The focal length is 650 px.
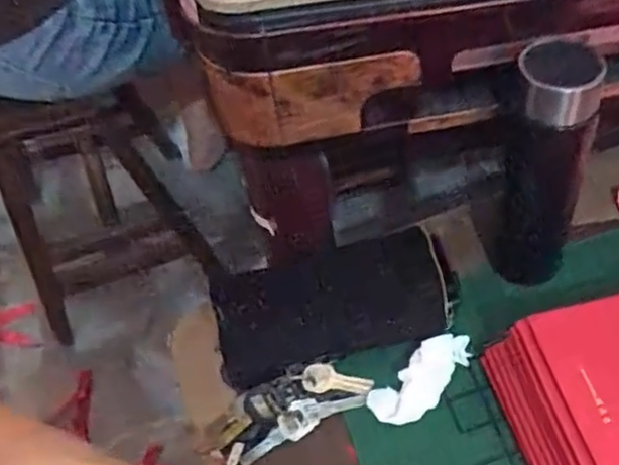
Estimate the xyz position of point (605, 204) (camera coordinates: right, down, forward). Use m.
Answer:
(0.320, -0.032, 0.664)

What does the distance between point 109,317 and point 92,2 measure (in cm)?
54.3

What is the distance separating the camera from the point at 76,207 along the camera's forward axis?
140.0 centimetres

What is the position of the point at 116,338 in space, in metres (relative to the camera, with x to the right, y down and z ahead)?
(-0.314, 0.179, 1.131)

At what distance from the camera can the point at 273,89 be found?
0.44 meters

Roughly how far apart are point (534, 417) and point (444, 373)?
8.4cm

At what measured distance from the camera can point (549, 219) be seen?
21.58 inches

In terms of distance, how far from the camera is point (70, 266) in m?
1.11

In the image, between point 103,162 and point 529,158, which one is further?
point 103,162

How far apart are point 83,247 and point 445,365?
2.513 ft

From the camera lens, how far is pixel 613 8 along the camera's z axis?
434mm

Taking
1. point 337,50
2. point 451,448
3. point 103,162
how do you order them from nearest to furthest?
point 337,50 → point 451,448 → point 103,162

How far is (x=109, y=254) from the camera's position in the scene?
1103 millimetres

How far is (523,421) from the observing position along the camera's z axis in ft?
1.46

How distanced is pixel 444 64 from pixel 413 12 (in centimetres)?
5.1

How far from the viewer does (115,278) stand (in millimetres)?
1116

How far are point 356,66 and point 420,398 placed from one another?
25.2 centimetres

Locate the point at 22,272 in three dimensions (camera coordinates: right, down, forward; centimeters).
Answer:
(-49.9, 7.6, 124.2)

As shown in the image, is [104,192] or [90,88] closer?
[90,88]

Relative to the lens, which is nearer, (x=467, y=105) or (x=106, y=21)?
(x=467, y=105)

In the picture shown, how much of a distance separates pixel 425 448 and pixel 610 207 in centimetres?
35.2

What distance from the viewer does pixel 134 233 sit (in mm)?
1091

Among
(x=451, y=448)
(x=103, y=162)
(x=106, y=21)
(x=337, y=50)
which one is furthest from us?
(x=103, y=162)
